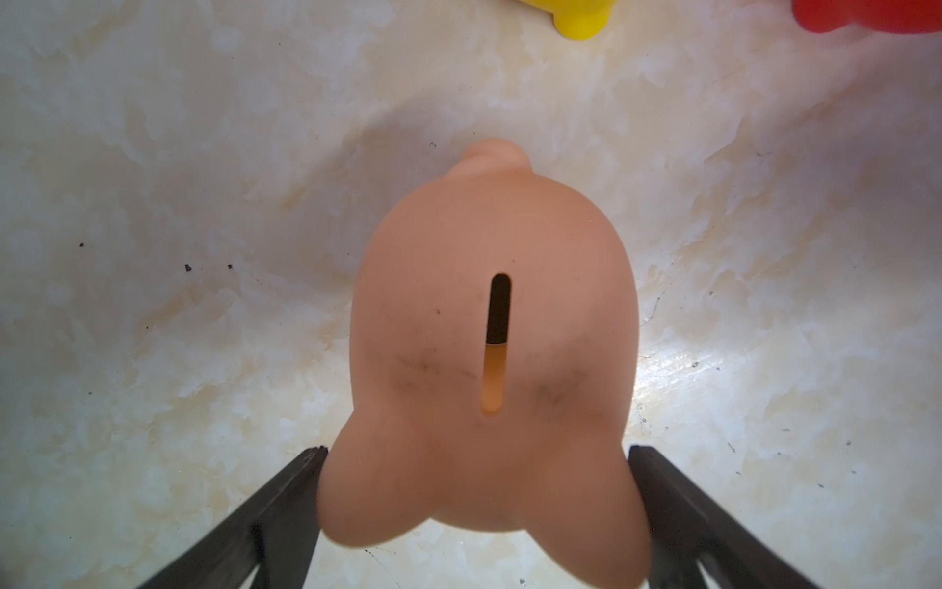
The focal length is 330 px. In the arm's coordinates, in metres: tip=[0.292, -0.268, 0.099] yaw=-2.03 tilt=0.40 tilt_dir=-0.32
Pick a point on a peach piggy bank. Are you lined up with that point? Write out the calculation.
Peach piggy bank: pixel (443, 317)
Where the gripper would land: (483, 366)
Error right in the picture ≈ -0.006 m
Error up in the picture ≈ 0.044 m
Picture right, in the arm's axes = (cos(yaw), sin(yaw)) = (cos(-2.03), sin(-2.03)) = (-0.443, -0.896)
Picture up, in the arm's axes = (-sin(yaw), cos(yaw)) = (0.896, -0.443)
Move = error right × picture right + error up × picture up = -0.006 × (-0.443, -0.896) + 0.044 × (0.896, -0.443) = (0.042, -0.014) m
New position = tip + move = (0.292, -0.268) + (0.042, -0.014) = (0.334, -0.282) m
Distance to move = √(0.042² + (-0.014)²) = 0.044 m
Lined up (within 0.02 m)? 0.044 ≥ 0.02, so no
